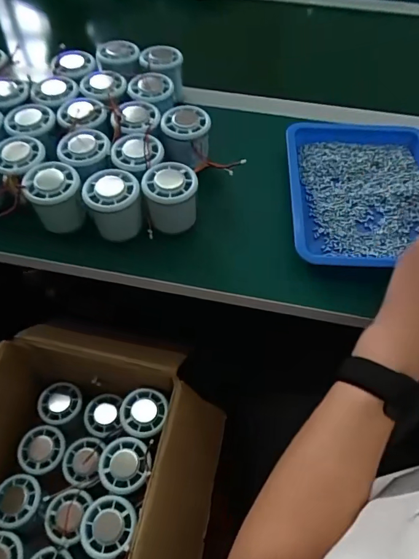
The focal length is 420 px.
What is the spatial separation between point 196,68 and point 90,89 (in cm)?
51.7

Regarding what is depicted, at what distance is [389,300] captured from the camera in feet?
1.208

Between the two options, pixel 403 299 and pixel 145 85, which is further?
pixel 145 85

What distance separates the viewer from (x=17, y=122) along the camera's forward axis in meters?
0.483

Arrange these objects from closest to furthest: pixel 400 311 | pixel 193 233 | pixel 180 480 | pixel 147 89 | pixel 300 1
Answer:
1. pixel 400 311
2. pixel 180 480
3. pixel 193 233
4. pixel 147 89
5. pixel 300 1

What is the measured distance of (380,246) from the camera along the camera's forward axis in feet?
1.494

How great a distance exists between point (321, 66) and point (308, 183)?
506mm

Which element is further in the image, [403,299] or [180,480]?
[180,480]

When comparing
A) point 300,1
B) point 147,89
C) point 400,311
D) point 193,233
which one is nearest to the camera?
point 400,311

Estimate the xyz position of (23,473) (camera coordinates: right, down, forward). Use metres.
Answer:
(-0.227, 0.236, 0.510)

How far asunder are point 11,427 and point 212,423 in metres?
0.273

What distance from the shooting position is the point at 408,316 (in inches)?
13.93

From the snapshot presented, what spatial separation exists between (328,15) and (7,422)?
88.3 centimetres

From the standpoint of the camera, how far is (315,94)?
966mm

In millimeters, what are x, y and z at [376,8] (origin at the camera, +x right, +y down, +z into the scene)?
(314, -509, 786)

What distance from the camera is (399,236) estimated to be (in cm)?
46.3

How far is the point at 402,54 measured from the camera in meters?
0.827

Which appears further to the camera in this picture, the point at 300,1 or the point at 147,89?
the point at 300,1

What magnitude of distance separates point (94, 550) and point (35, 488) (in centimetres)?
12.5

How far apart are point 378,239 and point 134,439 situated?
0.353 metres

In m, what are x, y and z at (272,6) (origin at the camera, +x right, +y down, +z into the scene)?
(0.121, -0.526, 0.806)

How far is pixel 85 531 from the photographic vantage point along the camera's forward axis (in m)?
0.427

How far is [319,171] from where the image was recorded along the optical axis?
512 millimetres
